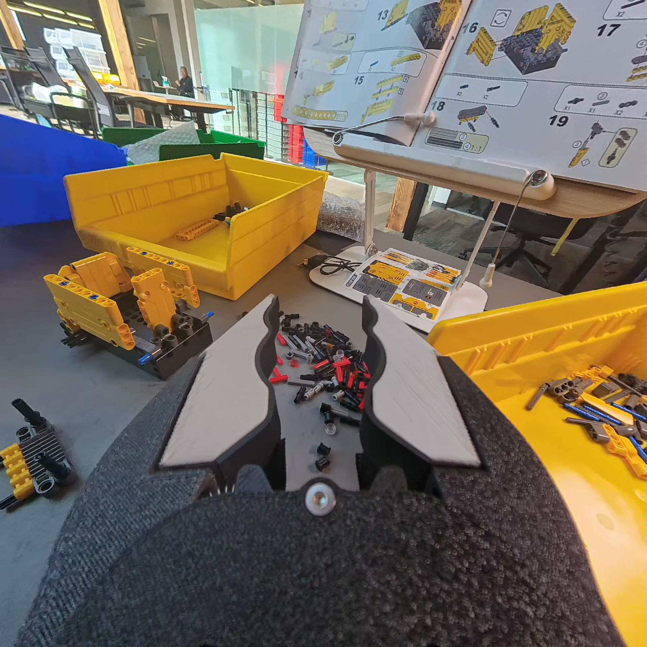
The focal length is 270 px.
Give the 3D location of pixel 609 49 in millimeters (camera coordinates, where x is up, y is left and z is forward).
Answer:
(195, -204, 193)

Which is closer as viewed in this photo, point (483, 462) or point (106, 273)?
point (483, 462)

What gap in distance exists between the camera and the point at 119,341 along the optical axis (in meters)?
0.198

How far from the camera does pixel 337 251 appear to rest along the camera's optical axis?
46.1cm

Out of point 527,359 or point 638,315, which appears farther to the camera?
point 638,315

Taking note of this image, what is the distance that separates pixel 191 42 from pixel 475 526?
6.952 meters

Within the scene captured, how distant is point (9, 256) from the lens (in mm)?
344

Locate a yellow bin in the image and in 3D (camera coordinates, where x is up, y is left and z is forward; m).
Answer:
(273, 217), at (0.127, 0.060, 0.324)

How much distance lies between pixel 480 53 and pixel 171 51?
23.837 feet

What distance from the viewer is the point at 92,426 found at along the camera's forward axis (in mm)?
191

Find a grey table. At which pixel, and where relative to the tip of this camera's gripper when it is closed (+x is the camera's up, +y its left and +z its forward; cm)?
[87,392], offset (-6.8, 18.2, 5.7)

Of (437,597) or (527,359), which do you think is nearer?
(437,597)

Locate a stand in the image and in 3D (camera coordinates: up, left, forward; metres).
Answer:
[431,164], at (0.143, -0.098, 0.245)

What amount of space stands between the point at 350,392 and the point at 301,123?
1.040 feet

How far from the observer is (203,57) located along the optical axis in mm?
4648

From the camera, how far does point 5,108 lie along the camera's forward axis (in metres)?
4.104

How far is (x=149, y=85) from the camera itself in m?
4.831

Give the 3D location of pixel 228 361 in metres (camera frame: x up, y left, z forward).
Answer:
(-0.013, 0.031, 0.090)

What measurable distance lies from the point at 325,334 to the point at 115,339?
17.6 centimetres

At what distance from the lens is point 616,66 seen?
19.2cm
